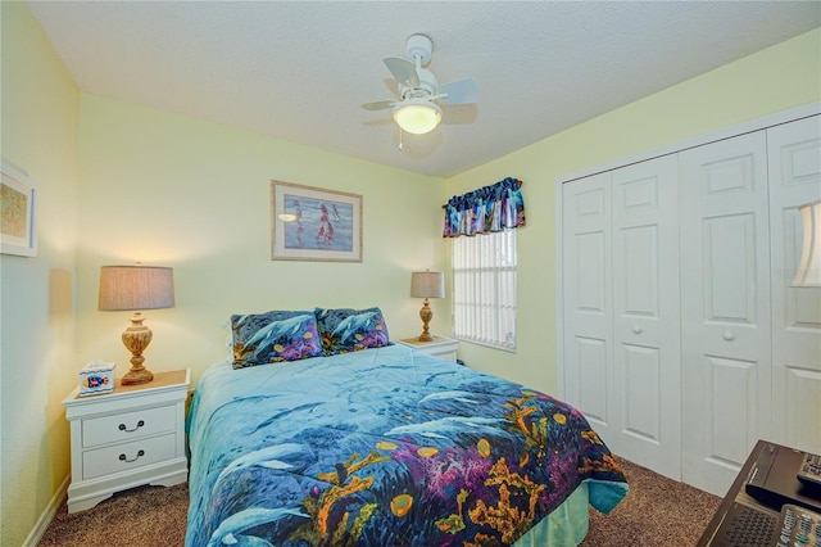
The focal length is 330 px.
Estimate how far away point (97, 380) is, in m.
1.92
